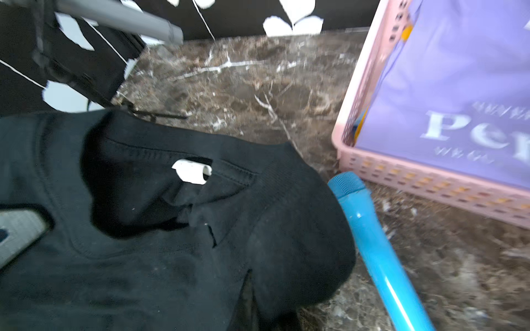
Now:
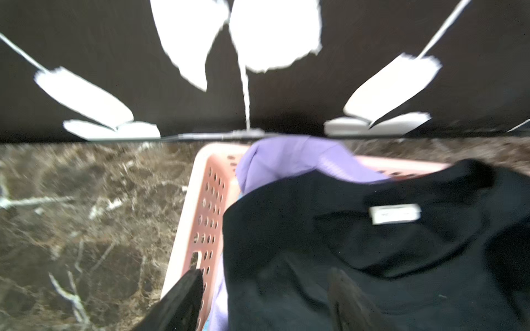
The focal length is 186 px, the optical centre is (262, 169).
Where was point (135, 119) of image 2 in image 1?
[312, 13]
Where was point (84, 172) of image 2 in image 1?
[272, 49]
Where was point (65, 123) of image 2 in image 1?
[266, 20]
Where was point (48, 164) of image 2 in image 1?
[251, 46]
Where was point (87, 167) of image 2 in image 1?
[274, 47]
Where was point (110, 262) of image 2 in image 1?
[289, 92]
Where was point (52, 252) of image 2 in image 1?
[255, 86]
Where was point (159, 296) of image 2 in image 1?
[321, 109]
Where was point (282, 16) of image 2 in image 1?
out of view
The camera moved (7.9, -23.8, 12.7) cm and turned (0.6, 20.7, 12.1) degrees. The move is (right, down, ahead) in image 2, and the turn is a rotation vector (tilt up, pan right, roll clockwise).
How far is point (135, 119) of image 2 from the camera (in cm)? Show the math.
In image 1: (312, 13)
Lens distortion: small, but non-square pixels can throw off triangulation
Estimated depth ≈ 25.9 cm
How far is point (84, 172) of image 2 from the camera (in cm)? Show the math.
In image 1: (272, 49)
Lens distortion: small, but non-square pixels can throw off triangulation
Estimated depth ≈ 26.8 cm
